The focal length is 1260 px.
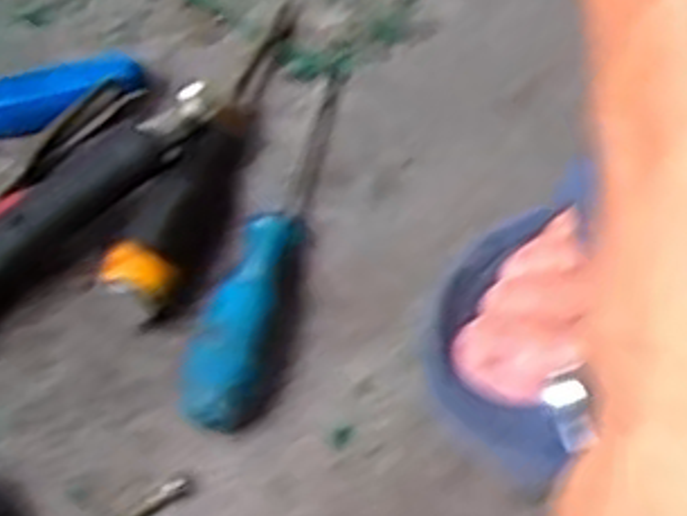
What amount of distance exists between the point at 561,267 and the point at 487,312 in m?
0.032

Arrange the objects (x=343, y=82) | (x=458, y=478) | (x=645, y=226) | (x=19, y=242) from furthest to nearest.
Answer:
1. (x=343, y=82)
2. (x=19, y=242)
3. (x=458, y=478)
4. (x=645, y=226)

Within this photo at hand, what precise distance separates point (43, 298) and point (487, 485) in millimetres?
193

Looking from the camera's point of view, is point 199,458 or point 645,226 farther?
point 199,458

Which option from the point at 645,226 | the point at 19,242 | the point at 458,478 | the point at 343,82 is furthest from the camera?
the point at 343,82

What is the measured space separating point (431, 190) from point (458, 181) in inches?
0.48

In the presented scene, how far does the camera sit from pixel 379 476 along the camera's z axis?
44.6cm

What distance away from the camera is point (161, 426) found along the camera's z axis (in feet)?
1.531

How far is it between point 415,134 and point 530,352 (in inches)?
5.98

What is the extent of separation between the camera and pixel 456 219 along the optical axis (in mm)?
520

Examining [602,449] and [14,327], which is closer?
[602,449]

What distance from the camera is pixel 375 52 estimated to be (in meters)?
0.591

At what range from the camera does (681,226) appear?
278 mm

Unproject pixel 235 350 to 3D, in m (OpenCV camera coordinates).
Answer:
(-0.039, 0.033, 0.452)

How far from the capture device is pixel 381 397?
467 millimetres

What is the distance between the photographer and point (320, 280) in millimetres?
502

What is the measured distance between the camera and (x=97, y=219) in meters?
0.509

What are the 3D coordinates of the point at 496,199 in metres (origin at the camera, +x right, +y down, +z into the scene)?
(0.064, -0.024, 0.523)

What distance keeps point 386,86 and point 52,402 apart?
210mm

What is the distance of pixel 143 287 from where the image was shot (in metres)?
0.479

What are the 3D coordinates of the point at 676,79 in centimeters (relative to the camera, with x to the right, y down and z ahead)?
(7.5, -4.0, 28.3)

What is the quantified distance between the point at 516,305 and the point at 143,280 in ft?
0.465

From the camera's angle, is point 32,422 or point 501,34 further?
point 501,34
